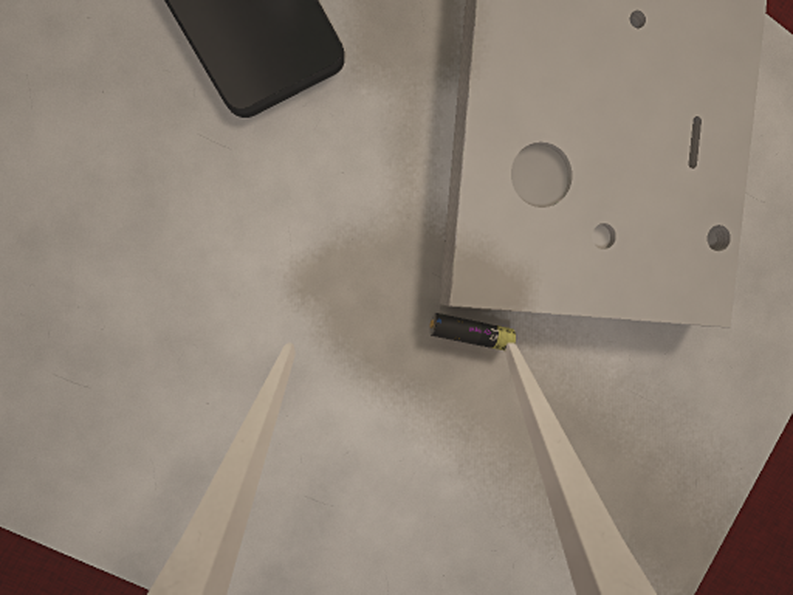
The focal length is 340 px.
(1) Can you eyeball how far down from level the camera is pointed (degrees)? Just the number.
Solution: 83
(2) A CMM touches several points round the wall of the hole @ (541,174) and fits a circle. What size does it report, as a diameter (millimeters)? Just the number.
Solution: 36
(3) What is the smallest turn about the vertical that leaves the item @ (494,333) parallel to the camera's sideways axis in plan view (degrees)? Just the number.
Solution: 12
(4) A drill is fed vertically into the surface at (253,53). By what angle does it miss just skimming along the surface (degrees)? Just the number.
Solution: 90
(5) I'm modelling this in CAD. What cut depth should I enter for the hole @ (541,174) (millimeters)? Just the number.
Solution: 4
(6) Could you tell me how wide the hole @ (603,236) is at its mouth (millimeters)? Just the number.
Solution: 15
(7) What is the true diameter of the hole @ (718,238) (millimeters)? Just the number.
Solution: 16
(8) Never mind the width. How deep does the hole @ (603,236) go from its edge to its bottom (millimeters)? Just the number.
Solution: 5
